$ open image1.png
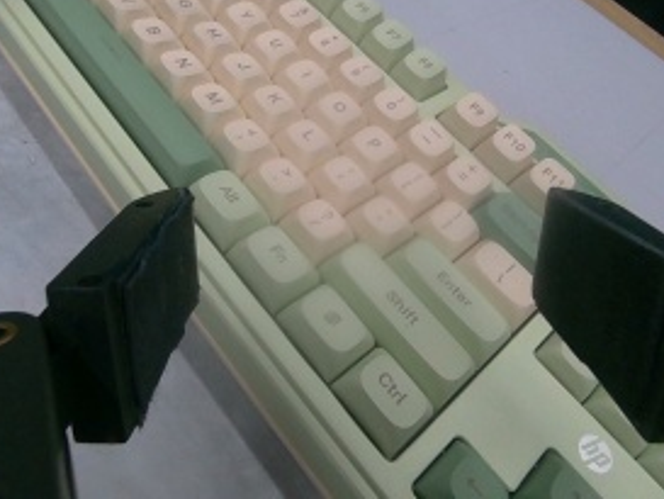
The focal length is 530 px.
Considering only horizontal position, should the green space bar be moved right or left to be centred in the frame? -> right
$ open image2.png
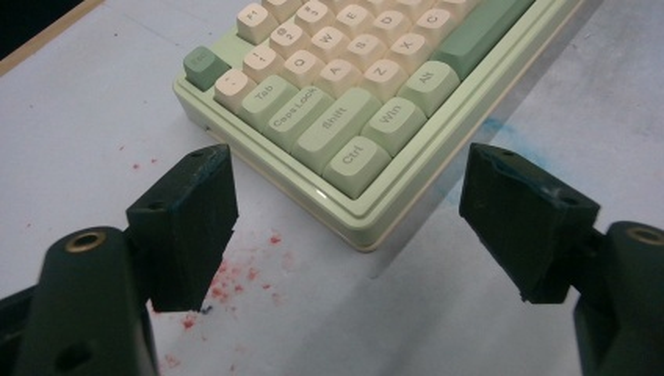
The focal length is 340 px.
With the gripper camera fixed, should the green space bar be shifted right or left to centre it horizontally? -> left
